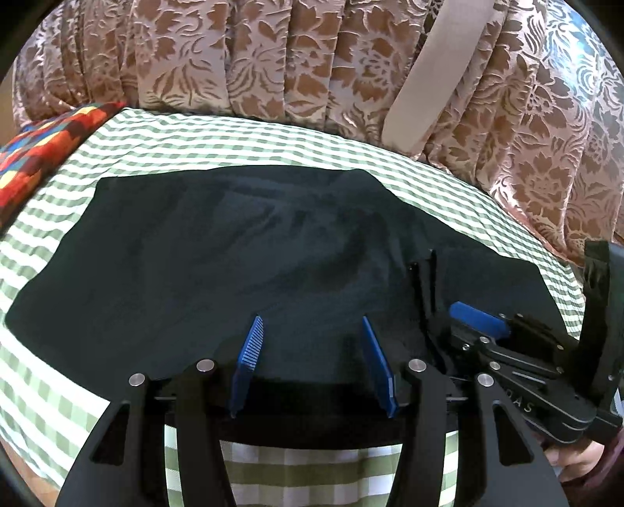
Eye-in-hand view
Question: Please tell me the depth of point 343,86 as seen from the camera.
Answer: 33.3cm or so.

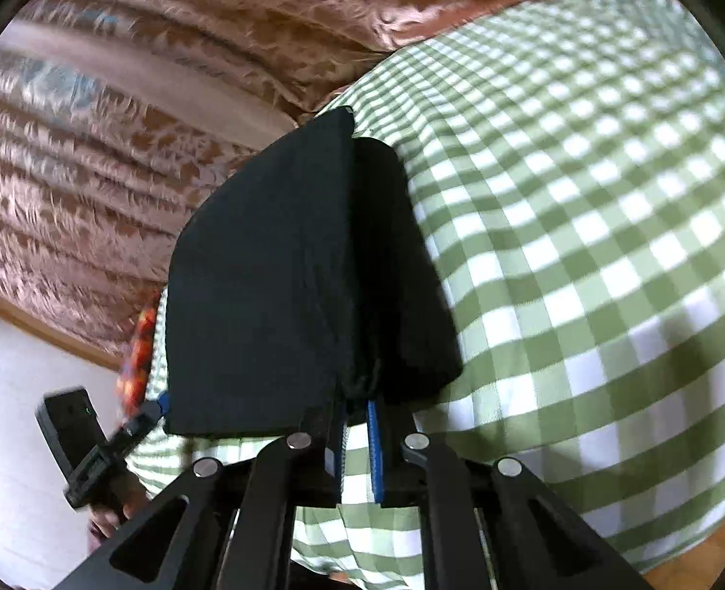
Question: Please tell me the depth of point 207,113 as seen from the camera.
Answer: 38.5cm or so.

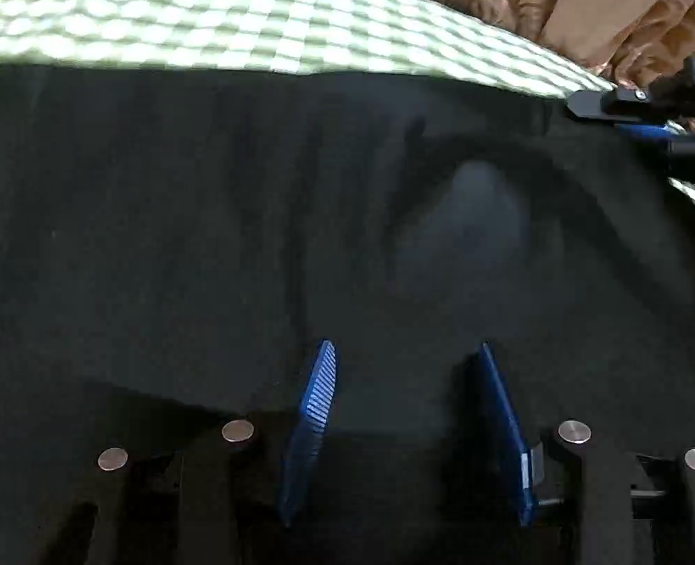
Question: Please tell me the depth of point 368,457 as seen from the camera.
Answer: 11.3cm or so.

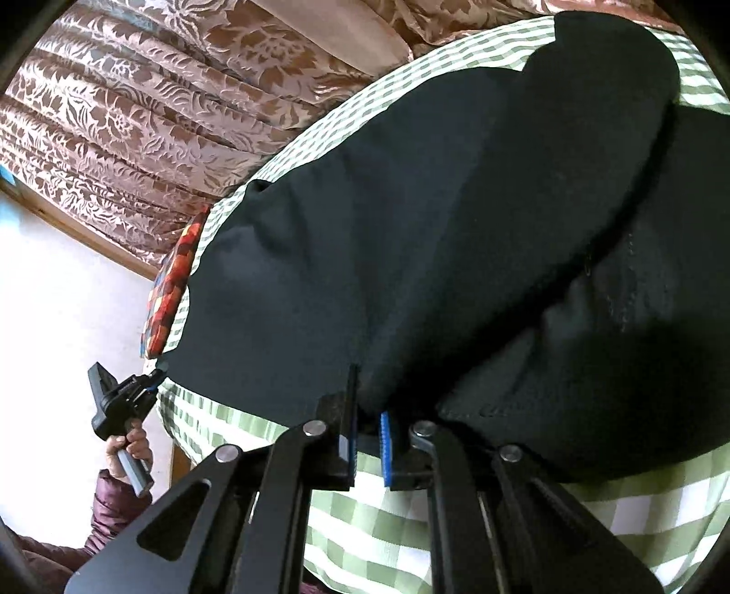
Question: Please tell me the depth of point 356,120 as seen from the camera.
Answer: 29.6cm or so.

